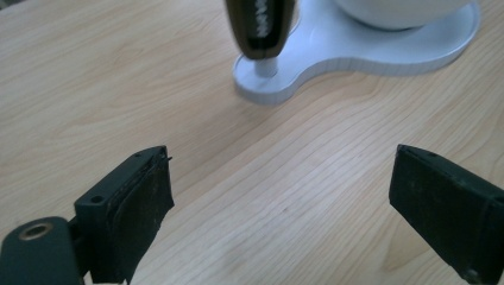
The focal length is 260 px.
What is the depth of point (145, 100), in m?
0.238
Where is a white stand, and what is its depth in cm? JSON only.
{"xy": [367, 54], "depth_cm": 22.7}
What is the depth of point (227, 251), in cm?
17.0
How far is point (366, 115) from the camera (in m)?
0.212
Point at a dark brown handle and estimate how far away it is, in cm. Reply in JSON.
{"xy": [259, 27], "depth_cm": 16.5}
